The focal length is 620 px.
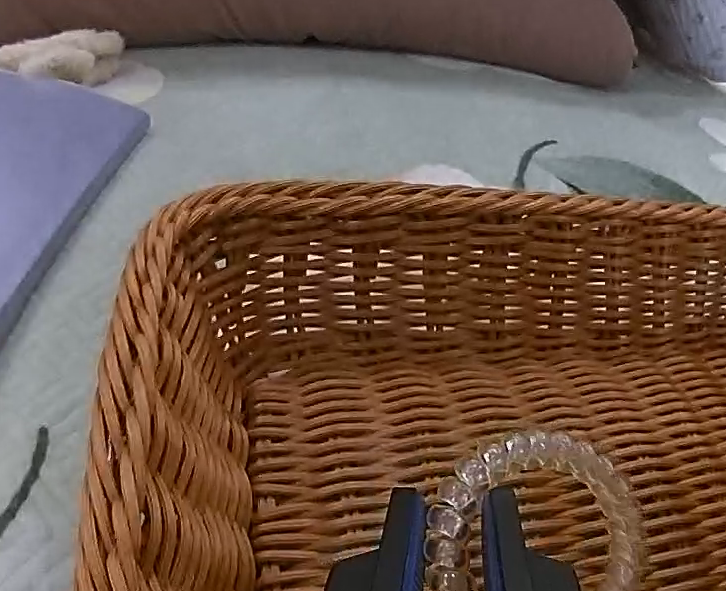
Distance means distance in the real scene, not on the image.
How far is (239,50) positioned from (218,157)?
0.607ft

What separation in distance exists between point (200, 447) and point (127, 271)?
5.1cm

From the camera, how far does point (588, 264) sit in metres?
0.22

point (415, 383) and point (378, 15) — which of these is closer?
point (415, 383)

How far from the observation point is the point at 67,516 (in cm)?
16.9

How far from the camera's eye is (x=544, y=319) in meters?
0.22

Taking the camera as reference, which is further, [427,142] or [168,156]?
[427,142]

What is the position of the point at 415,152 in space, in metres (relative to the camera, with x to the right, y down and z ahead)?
(0.030, -0.086, 0.364)

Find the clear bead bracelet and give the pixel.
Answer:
(570, 463)

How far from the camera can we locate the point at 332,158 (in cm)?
34.7

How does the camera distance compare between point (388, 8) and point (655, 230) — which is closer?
point (655, 230)

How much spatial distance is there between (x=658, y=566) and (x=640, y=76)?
0.58 metres

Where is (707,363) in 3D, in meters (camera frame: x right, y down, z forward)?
(0.143, 0.027, 0.227)

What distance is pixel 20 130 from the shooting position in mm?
288

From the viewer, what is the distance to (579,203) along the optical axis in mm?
210

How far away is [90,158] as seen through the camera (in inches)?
11.74

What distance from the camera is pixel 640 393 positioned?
0.21m

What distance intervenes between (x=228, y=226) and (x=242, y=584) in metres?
0.10
